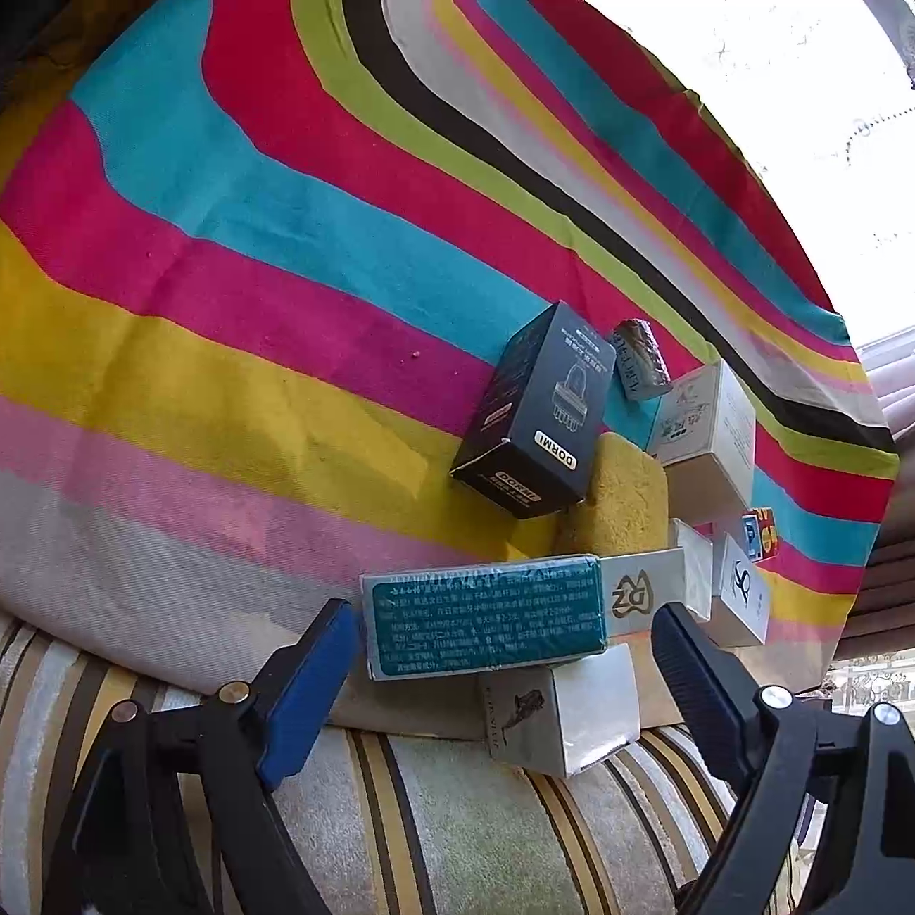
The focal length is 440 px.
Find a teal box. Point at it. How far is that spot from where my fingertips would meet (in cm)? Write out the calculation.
Where the fingertips would meet: pixel (502, 600), depth ≈ 13.1 cm
Teal box: pixel (536, 611), depth ≈ 11.8 cm
Ahead = object depth - fingertip depth = 11.8 - 13.1 = -1.3 cm
Right of the fingertips ≈ 1.0 cm
Down from the fingertips ≈ 0.0 cm
Straight-line distance = √(ahead² + right² + down²) = √((-1.3)² + 1.0² + 0.0²) = 1.6 cm
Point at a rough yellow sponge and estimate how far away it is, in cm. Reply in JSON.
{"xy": [622, 516], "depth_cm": 17.7}
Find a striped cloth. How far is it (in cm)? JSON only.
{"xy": [247, 287], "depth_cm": 13.0}
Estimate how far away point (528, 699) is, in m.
0.13
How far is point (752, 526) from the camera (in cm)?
26.7
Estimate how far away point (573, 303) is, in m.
0.25
